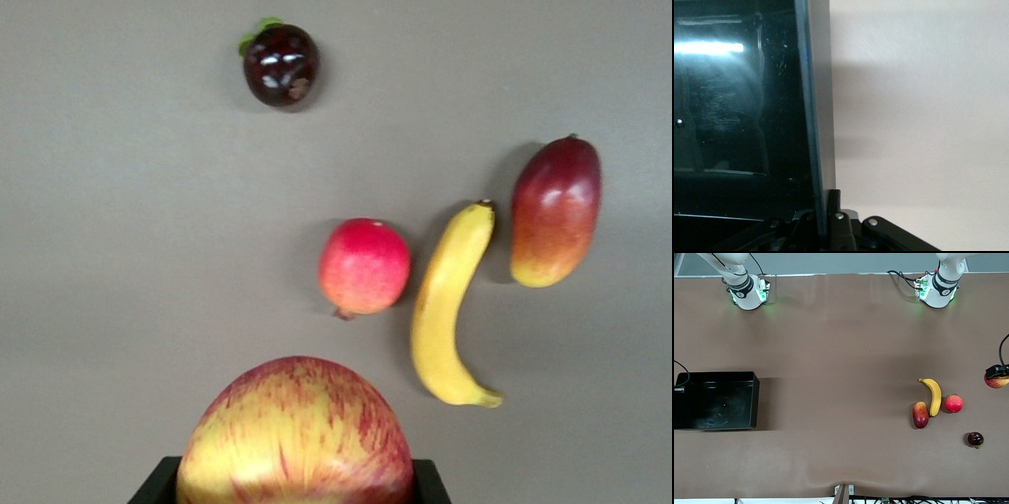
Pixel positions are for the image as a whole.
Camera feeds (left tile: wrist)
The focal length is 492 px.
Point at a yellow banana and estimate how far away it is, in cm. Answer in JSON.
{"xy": [453, 311], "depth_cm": 42.5}
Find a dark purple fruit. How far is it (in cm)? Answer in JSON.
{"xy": [281, 63], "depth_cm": 37.0}
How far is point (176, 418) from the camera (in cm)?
49.9
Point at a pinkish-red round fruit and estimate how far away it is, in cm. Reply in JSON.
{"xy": [363, 267], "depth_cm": 38.3}
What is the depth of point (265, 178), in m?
0.439
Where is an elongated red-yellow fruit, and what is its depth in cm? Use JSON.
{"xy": [555, 211], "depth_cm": 38.2}
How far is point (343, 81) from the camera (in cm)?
41.7
